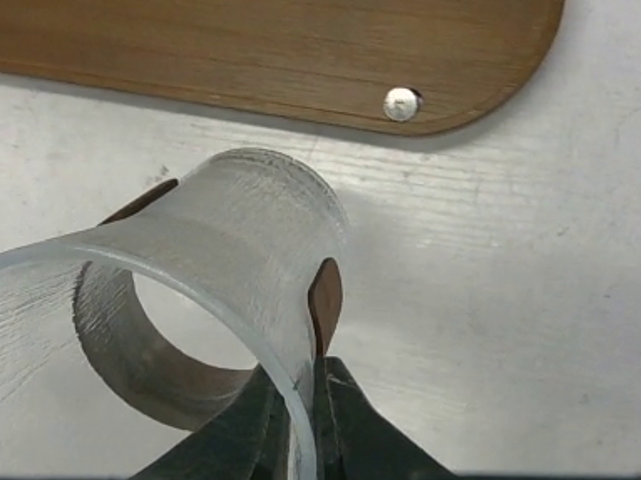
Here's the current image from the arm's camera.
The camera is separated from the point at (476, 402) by 25.9 centimeters.
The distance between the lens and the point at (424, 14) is 23.6 centimeters.
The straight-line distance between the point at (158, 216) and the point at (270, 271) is 2.7 centimeters.
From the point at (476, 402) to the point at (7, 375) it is 17.7 centimeters.
